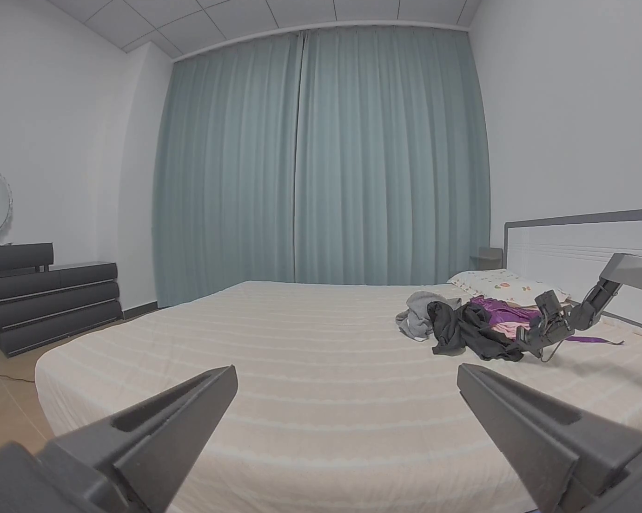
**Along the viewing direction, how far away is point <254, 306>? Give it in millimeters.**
1149 mm

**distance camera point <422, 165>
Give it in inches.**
71.8 in

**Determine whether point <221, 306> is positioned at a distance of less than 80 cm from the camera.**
nope

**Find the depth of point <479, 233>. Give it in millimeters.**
1798 mm

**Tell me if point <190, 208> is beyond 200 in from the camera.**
nope

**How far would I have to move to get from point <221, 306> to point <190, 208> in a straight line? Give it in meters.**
1.553 m

